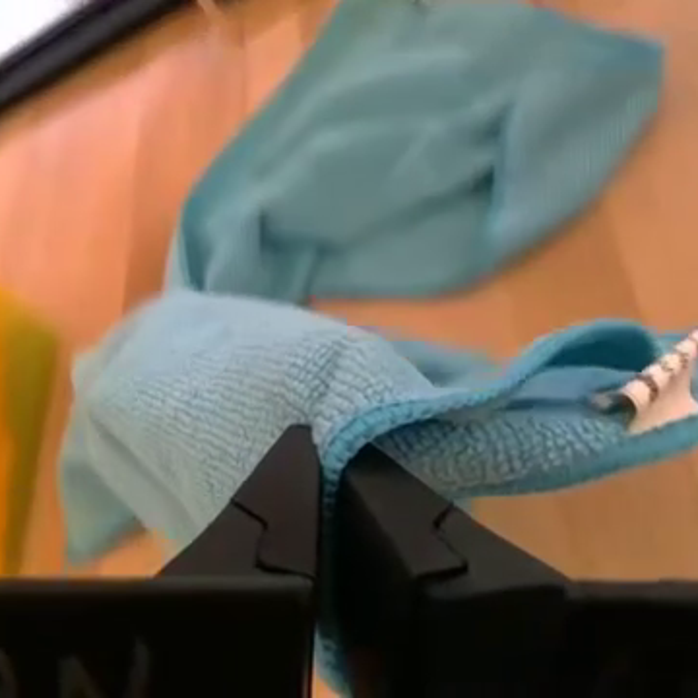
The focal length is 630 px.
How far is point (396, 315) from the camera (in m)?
0.310
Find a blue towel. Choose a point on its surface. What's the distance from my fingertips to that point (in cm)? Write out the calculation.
Where the fingertips would meet: at (318, 465), depth ≈ 11.0 cm
Blue towel: at (450, 125), depth ≈ 31.2 cm
Forward = object depth − fingertip depth = 31.2 − 11.0 = 20.2 cm
Right of the fingertips ≈ 8.5 cm
Down from the fingertips ≈ -13.4 cm
Total distance = √(forward² + right² + down²) = √(20.2² + 8.5² + (-13.4)²) = 25.7 cm
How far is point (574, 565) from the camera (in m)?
0.229
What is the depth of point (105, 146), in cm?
51.5
